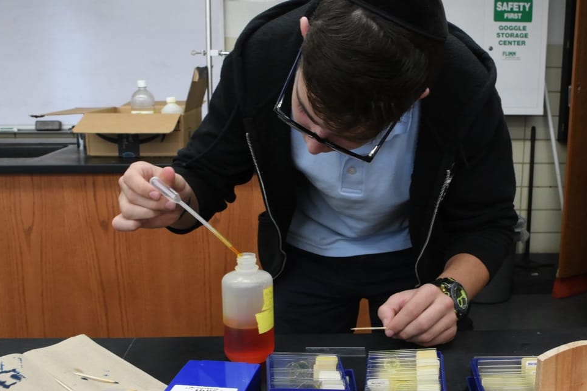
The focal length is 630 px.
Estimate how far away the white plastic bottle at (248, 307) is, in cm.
88.6
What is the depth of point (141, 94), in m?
2.176
